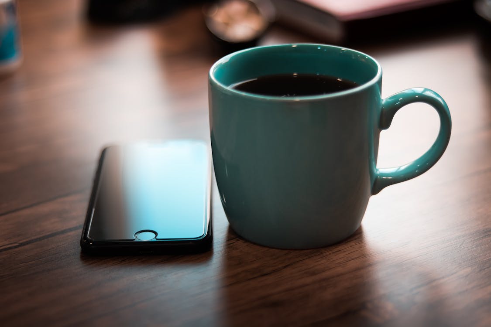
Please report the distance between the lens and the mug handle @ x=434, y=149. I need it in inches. approx. 17.6 inches
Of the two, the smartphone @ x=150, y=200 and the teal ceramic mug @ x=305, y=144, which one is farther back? the smartphone
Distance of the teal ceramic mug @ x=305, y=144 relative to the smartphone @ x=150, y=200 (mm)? approx. 111 millimetres
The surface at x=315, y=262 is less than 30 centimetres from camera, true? no
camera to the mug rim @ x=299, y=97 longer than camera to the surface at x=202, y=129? no
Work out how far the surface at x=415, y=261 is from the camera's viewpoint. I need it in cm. approx. 44.3 centimetres
